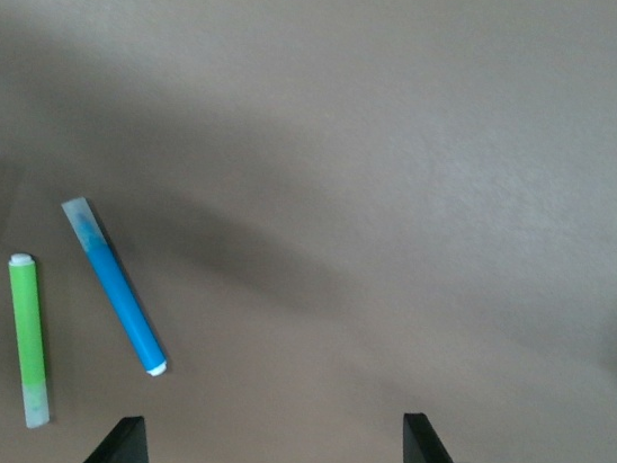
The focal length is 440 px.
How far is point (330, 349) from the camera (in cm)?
30.5
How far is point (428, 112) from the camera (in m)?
0.264
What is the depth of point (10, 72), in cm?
27.5
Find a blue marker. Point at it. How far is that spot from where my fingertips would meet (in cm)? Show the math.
Where the fingertips would meet: at (275, 423), depth ≈ 16.4 cm
Blue marker: at (116, 302), depth ≈ 29.3 cm
Forward = object depth - fingertip depth = 29.3 - 16.4 = 12.9 cm
Right of the fingertips ≈ -11.6 cm
Down from the fingertips ≈ -3.4 cm
Distance = √(forward² + right² + down²) = √(12.9² + (-11.6)² + (-3.4)²) = 17.7 cm
